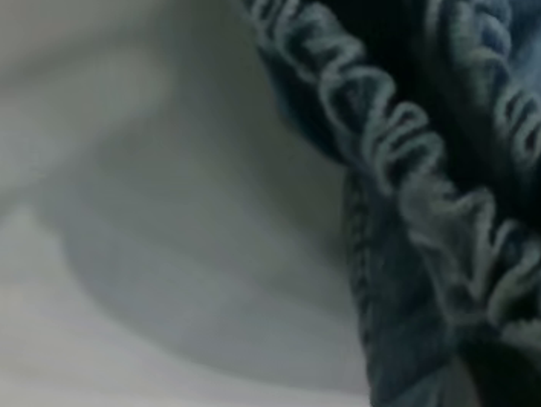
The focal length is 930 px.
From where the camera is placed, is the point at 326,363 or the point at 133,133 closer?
the point at 133,133

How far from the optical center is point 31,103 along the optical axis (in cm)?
18.8

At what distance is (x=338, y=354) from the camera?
0.293 meters

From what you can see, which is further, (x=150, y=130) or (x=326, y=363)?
(x=326, y=363)

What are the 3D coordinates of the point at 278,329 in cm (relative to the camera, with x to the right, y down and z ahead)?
(0.2, 3.7, 27.2)

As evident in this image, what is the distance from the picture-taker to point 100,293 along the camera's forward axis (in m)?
0.221

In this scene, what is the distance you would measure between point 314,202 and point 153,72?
0.223 ft

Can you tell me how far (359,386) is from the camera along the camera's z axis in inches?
12.19

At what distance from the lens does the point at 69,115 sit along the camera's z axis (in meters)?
0.195

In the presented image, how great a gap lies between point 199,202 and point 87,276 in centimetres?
3.3

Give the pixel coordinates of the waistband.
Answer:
(421, 161)

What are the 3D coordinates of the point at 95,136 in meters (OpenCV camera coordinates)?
(-0.038, -0.015, 0.201)

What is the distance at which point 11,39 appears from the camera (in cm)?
17.9

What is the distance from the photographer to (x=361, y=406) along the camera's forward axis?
0.318m

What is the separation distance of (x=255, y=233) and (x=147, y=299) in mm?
34

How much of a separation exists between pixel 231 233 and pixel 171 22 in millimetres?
62

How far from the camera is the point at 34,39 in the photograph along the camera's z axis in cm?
18.2
